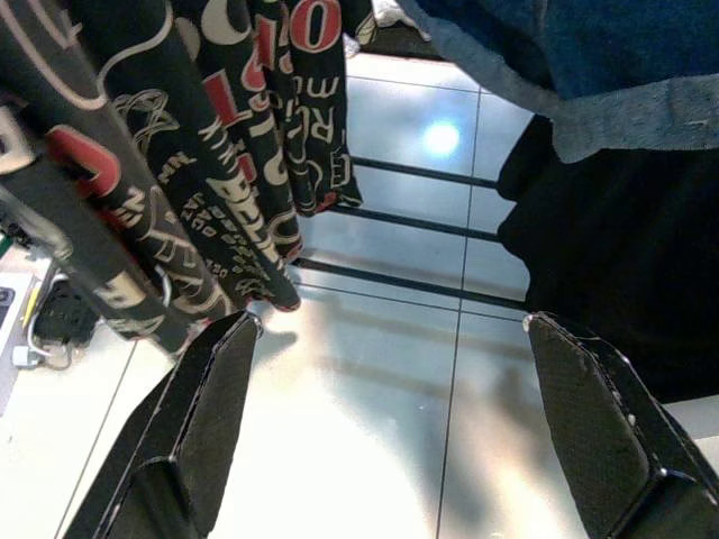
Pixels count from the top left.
Estimate depth: the surface at (271, 495).
A. 1025 millimetres
B. 690 millimetres
Answer: B
Estimate depth: the surface at (379, 163).
A. 431 millimetres
B. 920 millimetres
Answer: B
Estimate depth: the surface at (243, 236).
A. 271 millimetres
B. 440 millimetres
C. 716 millimetres
D. 166 millimetres
Answer: B
Estimate depth: the surface at (98, 193).
A. 95 millimetres
B. 256 millimetres
C. 156 millimetres
Answer: B
Estimate depth: the surface at (438, 381).
A. 361 millimetres
B. 764 millimetres
Answer: B
